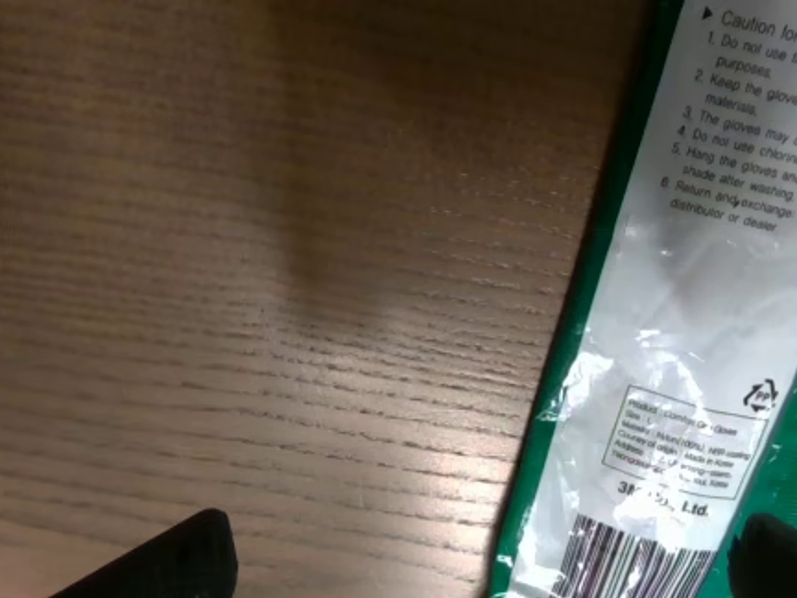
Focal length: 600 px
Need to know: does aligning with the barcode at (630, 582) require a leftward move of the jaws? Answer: nope
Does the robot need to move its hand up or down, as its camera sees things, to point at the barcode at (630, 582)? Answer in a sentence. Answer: Move the hand down.
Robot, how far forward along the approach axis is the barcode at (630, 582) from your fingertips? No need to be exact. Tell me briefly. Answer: Estimated 4 centimeters.
